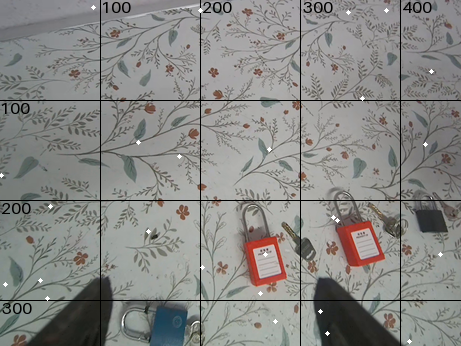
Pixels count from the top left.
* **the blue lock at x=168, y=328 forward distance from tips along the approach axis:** 3.9 inches
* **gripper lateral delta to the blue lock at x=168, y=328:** left: 1.8 inches
